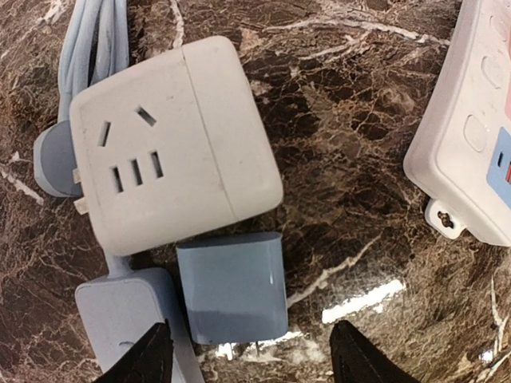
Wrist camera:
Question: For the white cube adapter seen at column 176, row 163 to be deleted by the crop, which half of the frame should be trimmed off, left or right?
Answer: left

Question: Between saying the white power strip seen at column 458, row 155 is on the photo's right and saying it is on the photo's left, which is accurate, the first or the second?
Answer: the first

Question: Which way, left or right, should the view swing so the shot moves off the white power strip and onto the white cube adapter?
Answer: left

